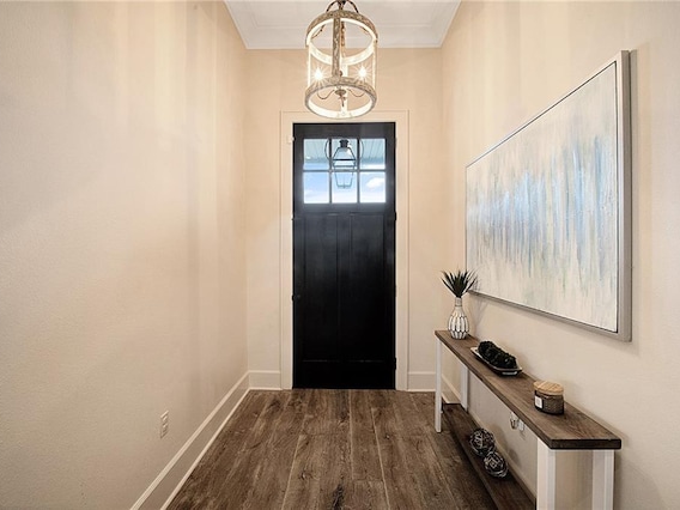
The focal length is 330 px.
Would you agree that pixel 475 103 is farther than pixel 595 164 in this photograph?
Yes

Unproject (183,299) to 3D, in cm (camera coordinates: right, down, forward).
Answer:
(-93, 27, 196)

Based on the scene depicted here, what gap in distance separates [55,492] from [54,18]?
63.2 inches

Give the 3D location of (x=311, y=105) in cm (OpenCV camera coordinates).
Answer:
(-15, -81, 179)

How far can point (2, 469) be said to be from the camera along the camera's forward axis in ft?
3.09

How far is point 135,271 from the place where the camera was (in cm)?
152

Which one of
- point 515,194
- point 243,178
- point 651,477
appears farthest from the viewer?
point 243,178

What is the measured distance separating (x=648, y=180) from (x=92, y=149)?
1932 millimetres

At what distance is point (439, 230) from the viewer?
3220 millimetres

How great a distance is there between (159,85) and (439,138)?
2.45 metres

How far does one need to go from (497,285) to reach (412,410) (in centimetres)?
147

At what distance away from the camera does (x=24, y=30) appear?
3.30 ft

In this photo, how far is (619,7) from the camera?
113 centimetres

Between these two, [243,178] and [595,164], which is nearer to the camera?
[595,164]

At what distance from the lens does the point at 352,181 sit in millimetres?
3283

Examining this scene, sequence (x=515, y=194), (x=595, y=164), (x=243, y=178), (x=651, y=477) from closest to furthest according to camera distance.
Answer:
(x=651, y=477) < (x=595, y=164) < (x=515, y=194) < (x=243, y=178)

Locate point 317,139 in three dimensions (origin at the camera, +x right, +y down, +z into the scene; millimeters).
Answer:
(-224, -1165, 3322)

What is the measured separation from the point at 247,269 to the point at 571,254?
8.86 ft

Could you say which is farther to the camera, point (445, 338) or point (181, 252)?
point (445, 338)

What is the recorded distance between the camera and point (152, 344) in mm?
1647

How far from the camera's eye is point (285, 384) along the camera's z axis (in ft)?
10.7

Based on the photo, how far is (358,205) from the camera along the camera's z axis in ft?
10.7

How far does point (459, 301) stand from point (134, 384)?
2.01 metres
